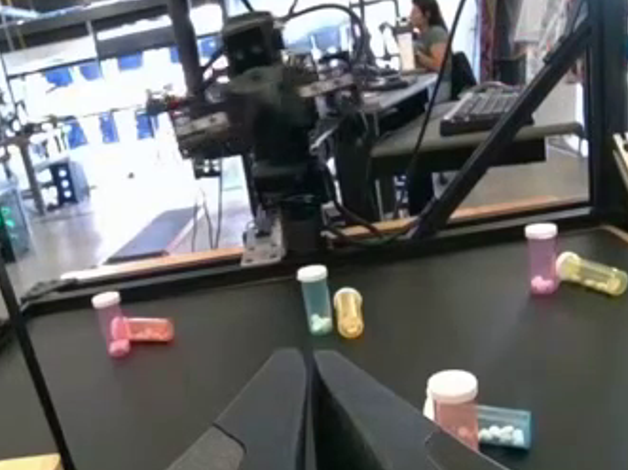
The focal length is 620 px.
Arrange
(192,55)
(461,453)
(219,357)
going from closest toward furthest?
(461,453) → (219,357) → (192,55)

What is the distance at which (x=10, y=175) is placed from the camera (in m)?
4.551

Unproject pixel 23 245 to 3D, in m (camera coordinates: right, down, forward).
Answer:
(-2.200, 0.075, 4.447)

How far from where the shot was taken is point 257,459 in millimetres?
64

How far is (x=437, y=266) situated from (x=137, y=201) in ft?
14.893

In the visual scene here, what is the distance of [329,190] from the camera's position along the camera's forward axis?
759mm

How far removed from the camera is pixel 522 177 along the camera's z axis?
3.387 feet

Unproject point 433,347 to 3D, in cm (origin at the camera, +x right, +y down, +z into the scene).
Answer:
(9.7, 9.4, 51.7)

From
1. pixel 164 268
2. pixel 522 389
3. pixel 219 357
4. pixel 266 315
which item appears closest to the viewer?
pixel 522 389

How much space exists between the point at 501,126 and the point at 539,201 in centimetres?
14.5

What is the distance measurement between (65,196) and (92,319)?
14.677ft

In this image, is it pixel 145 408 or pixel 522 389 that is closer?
pixel 522 389

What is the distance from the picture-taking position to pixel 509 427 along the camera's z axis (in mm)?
377

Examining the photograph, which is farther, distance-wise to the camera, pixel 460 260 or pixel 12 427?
pixel 460 260

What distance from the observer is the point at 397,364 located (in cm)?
50.0

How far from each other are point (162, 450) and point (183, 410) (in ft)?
0.175

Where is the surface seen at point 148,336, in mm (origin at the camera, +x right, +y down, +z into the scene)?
(-170, 104, 611)

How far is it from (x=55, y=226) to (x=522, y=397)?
16.001 ft

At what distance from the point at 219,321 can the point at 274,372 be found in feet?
1.860

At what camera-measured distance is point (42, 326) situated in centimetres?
70.4

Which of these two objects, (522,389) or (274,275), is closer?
(522,389)

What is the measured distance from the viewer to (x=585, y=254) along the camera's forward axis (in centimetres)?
67.3

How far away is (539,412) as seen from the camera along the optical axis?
411 mm
